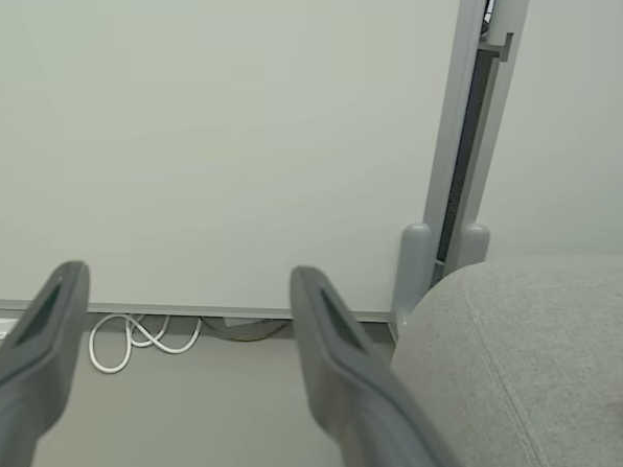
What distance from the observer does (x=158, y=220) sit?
30.14 inches

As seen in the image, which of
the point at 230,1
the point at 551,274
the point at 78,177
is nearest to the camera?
the point at 551,274

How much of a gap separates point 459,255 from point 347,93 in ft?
0.99

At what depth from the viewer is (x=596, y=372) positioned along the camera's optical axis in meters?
0.36

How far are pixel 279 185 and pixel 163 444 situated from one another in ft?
1.34

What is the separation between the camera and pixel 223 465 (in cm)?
66.7

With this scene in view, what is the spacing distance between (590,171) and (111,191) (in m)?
0.67

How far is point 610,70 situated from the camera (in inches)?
28.05

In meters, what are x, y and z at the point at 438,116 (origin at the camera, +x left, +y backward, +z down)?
(-0.161, -0.726, -0.153)

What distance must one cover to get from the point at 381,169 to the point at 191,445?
1.541ft

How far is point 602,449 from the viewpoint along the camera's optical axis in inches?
12.22

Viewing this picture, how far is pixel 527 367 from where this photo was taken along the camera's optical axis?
1.242 feet

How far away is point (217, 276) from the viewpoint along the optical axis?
820 mm

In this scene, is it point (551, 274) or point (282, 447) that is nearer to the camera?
point (551, 274)

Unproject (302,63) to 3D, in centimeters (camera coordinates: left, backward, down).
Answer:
(1.4, -67.7, -21.9)

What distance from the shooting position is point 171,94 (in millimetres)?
678

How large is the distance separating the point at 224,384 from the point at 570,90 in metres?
0.62

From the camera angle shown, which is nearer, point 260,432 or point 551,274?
point 551,274

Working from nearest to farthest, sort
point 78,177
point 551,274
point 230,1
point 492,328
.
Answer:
point 492,328, point 551,274, point 230,1, point 78,177

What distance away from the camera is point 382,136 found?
733 mm

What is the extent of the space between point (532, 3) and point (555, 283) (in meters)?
0.38

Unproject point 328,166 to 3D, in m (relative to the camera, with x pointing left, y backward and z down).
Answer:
(-0.021, -0.747, -0.094)

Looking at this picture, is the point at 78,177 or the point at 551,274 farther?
the point at 78,177
